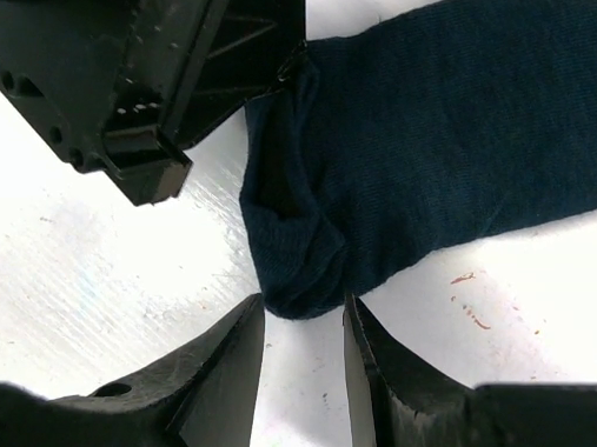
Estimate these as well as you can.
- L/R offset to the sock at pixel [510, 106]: right 2.8 inches
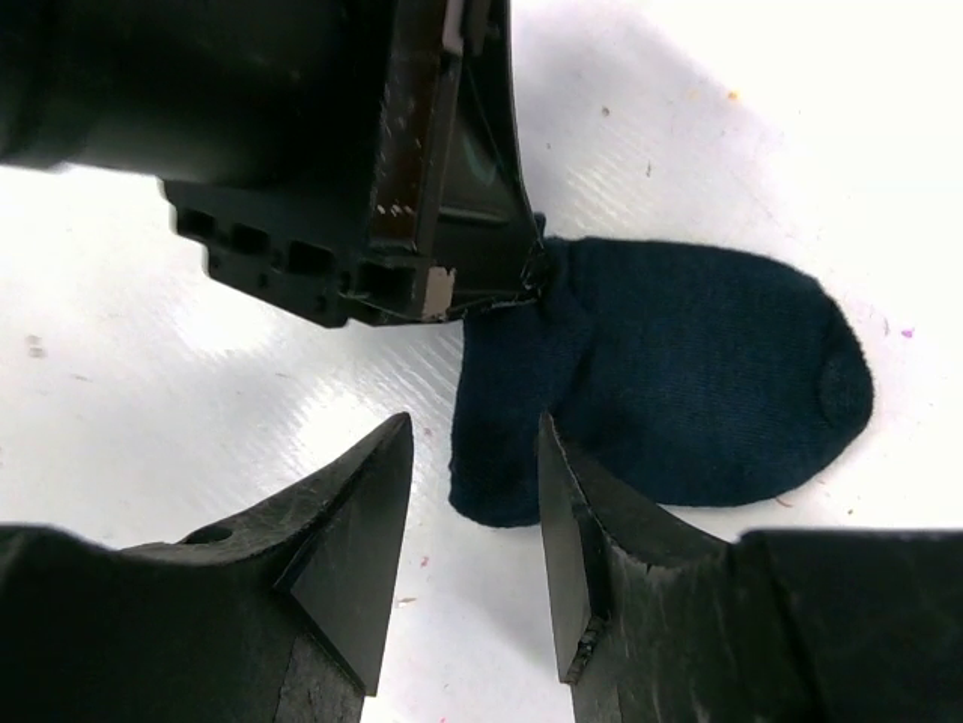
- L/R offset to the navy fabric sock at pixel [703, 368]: right 2.8 inches
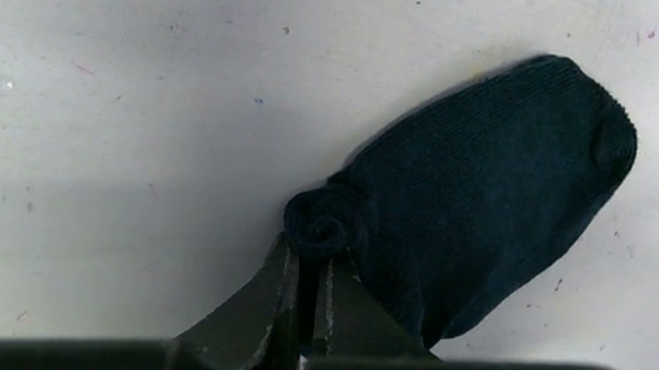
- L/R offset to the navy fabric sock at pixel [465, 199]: right 1.7 inches
